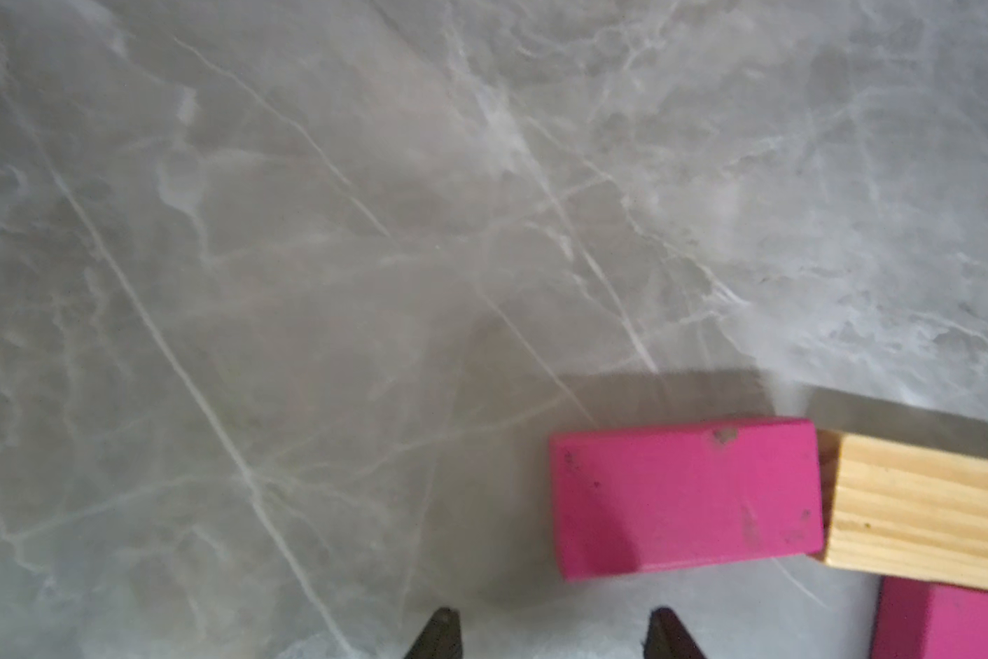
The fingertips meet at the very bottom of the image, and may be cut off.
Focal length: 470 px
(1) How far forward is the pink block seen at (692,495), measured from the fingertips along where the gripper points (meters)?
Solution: 0.019
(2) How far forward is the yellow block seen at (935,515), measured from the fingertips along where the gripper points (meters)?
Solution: 0.023
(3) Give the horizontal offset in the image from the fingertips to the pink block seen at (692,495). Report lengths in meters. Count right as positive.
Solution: 0.031
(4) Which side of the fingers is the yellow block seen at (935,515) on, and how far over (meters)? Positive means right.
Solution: 0.091
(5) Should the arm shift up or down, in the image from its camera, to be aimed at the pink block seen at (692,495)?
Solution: up
